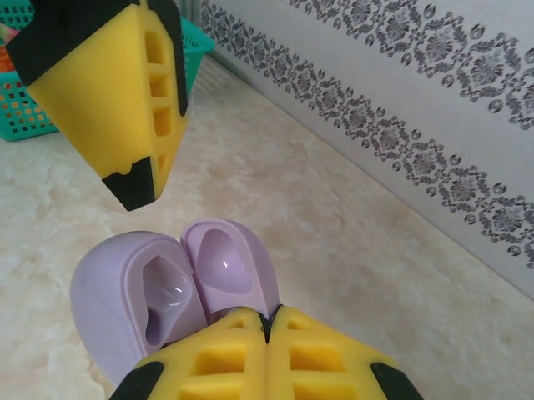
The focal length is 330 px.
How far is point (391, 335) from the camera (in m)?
0.339
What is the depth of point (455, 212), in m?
0.438
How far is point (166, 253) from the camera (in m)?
0.079
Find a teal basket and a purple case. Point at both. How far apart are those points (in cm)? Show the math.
Teal basket: pixel (22, 120), depth: about 41.6 cm
Purple case: pixel (136, 287), depth: about 7.1 cm
Gap across the image: about 31.1 cm
Depth gap = 41.6 - 7.1 = 34.5 cm
Distance = sqrt(gap across the image^2 + depth gap^2) = sqrt(31.1^2 + 34.5^2) = 46.4 cm
